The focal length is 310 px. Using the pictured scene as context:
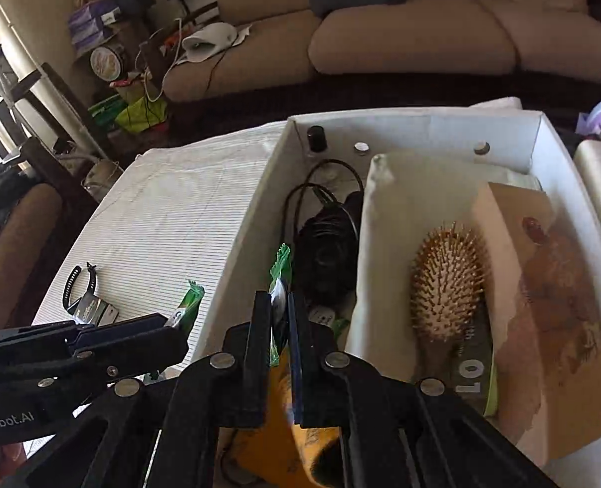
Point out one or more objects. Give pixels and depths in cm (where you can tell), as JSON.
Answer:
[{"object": "orange packet", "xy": [284, 445], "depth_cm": 20.7}, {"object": "black coiled cable", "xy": [323, 249]}, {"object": "wristband", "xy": [77, 280], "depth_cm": 45.7}, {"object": "hairbrush", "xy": [448, 283], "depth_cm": 22.5}]

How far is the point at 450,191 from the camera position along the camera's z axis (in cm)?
29.8

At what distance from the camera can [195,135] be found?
1.185 metres

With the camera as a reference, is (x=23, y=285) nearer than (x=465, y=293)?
No

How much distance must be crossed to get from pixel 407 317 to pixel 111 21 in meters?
1.968

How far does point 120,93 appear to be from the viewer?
1.225 metres

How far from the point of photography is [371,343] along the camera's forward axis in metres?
0.197

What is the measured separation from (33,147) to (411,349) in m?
1.173

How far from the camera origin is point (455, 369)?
199 millimetres

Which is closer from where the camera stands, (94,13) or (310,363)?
(310,363)

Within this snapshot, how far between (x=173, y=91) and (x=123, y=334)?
3.741 feet

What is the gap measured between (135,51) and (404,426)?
196.9 cm

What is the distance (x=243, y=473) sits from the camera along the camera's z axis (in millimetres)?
204

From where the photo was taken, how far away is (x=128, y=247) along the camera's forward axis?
1.518ft

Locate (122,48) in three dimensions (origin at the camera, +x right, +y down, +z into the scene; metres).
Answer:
(-0.992, -1.096, 1.261)

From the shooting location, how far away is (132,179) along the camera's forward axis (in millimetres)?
593

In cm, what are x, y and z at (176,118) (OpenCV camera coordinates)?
(-51.4, -52.3, 113.7)

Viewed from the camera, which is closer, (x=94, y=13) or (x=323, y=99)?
(x=323, y=99)
